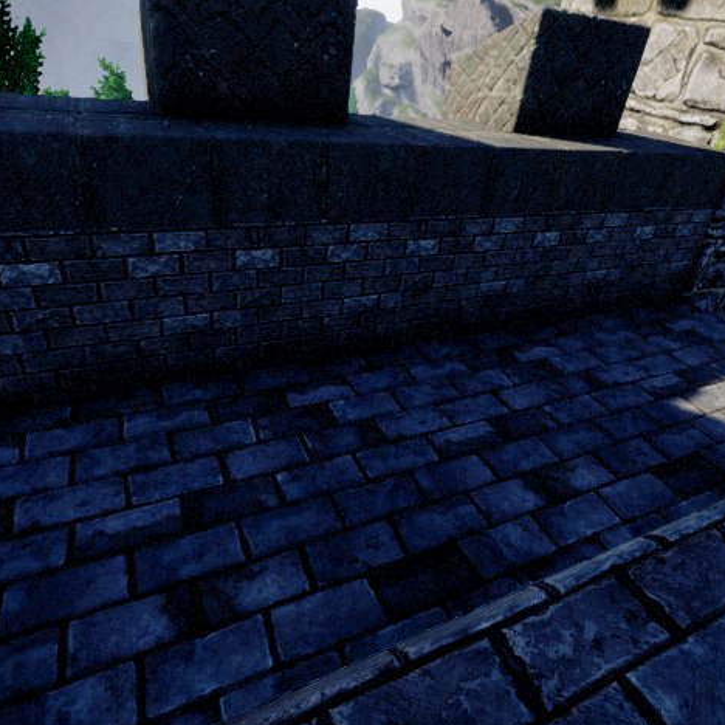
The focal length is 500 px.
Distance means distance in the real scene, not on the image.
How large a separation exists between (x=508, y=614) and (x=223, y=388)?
2727 millimetres

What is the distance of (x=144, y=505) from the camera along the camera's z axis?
2.75 meters

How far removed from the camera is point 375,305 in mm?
4035

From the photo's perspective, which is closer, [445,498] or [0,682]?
[0,682]

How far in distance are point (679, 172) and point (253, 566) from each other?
16.7ft

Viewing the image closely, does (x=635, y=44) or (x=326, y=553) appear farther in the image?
(x=635, y=44)

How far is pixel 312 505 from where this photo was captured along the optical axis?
2855mm

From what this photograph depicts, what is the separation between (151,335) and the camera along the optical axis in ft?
11.1

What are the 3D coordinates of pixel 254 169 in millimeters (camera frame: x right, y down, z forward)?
(-671, -1215, 3036)

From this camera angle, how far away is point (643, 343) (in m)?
4.91

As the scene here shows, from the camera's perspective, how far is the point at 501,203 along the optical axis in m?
3.98

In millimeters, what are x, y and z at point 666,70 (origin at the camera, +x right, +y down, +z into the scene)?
(3572, -3437, 5560)

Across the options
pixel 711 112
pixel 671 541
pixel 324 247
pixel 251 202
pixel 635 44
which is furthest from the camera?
pixel 711 112

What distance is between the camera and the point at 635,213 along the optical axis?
15.5ft

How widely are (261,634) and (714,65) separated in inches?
266

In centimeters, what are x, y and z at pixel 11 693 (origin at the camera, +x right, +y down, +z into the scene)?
(-133, 125, 199)

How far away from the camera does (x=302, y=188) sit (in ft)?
10.6

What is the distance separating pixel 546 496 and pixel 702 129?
489cm

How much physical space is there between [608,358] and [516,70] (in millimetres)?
2724

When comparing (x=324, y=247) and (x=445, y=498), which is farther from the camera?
(x=324, y=247)

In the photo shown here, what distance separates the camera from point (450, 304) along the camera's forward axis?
172 inches

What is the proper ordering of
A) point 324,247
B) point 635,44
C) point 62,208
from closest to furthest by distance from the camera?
point 62,208 → point 324,247 → point 635,44

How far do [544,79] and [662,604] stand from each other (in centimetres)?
431
